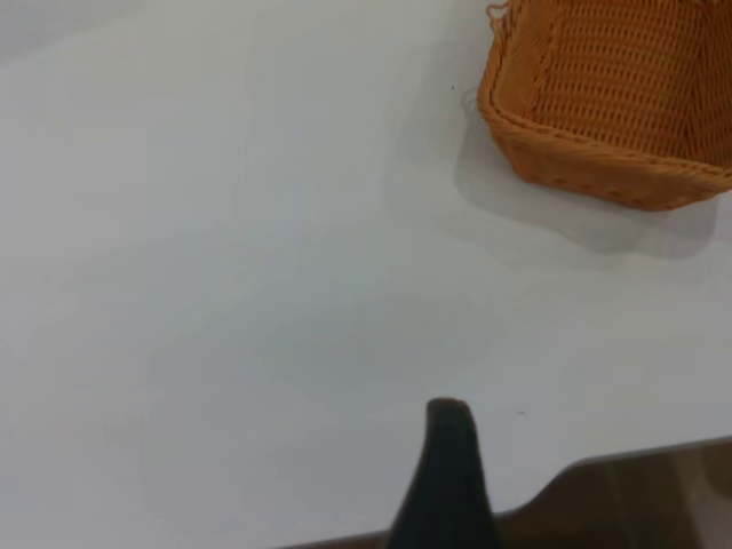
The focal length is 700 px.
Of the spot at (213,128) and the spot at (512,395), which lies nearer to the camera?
spot at (512,395)
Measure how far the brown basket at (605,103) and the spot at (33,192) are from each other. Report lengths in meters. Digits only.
0.474
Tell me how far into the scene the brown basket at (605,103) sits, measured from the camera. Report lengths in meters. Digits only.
0.585
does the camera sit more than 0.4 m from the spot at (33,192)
yes
